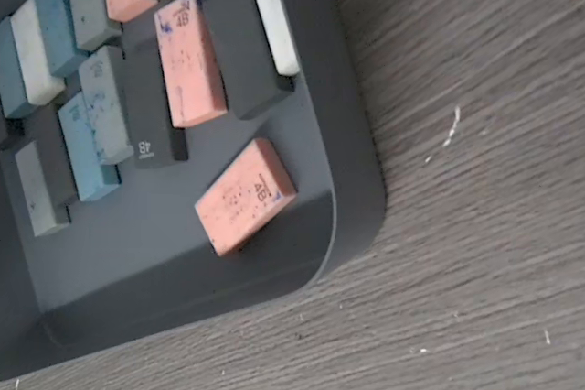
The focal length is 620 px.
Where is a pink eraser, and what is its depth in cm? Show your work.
Pixel: (249, 195)
Edges: (222, 173), (265, 224)
Span in pixels = √((265 − 222)² + (224 − 173)²) = 67 px
Real span ≈ 2.8 cm
Depth = focal length × real span ÷ span in pixels = 620 × 2.8 ÷ 67 = 25.9 cm
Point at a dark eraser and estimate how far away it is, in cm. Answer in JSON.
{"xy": [255, 89], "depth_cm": 23.5}
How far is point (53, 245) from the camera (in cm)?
35.7
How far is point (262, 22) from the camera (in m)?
0.230
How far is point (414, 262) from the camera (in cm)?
21.7
